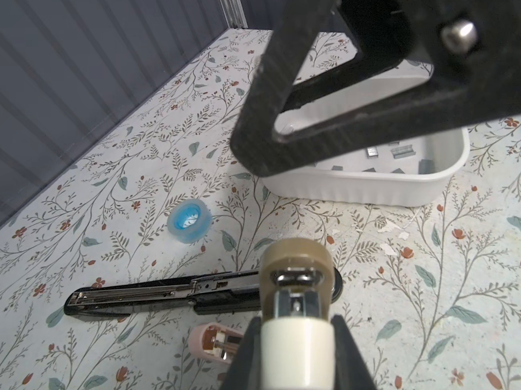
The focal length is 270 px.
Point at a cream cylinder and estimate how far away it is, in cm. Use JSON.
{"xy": [295, 339], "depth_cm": 7.1}
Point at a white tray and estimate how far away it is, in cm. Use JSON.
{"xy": [354, 185], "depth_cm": 28.9}
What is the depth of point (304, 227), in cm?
32.0
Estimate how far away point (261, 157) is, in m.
0.09
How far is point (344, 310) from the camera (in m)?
0.26
